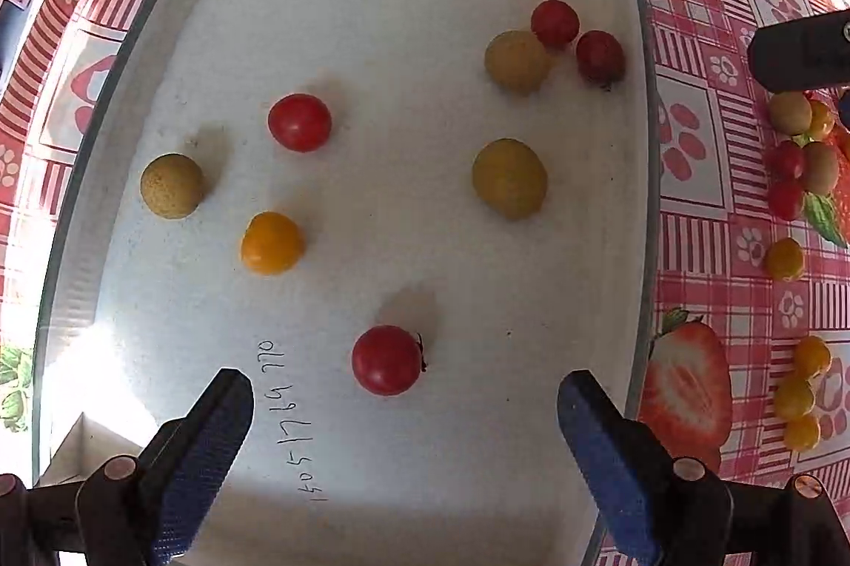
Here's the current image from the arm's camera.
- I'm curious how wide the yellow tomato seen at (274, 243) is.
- Edge to edge, the yellow tomato seen at (274, 243) spans 2.0 centimetres.
